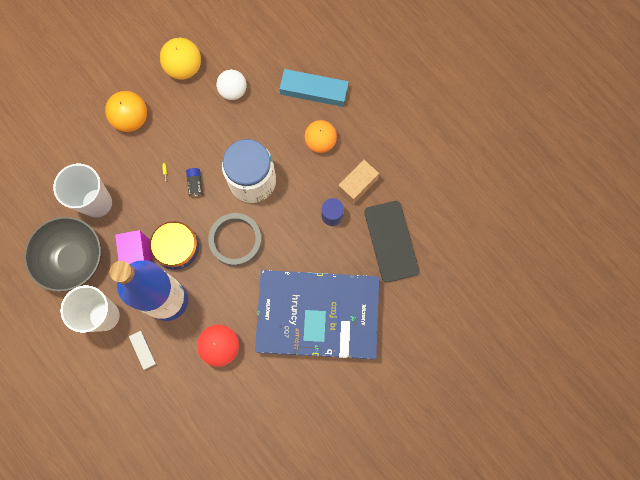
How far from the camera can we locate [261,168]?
118.0cm

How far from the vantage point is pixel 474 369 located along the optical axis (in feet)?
3.994

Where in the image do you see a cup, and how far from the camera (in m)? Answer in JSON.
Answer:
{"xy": [82, 190], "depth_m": 1.264}

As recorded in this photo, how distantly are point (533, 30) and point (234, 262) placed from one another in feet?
2.458

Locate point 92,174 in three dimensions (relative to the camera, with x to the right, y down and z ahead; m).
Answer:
(-0.403, -0.116, 1.212)

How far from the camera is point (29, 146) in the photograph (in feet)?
4.293

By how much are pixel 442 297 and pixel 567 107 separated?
45.1 cm

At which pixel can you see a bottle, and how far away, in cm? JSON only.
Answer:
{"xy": [149, 289], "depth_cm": 102.9}

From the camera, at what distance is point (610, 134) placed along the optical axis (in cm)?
131.4

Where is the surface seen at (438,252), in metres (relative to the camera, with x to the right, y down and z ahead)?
(0.219, 0.023, 1.264)

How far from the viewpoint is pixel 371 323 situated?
119.9 cm

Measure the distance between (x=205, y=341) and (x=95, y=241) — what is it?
0.931 ft

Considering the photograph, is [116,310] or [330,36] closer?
[116,310]

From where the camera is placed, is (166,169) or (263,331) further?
(166,169)

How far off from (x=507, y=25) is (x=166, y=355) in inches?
36.13

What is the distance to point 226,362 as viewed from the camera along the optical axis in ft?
3.859

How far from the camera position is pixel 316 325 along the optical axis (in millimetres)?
1198

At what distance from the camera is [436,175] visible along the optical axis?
1296 millimetres
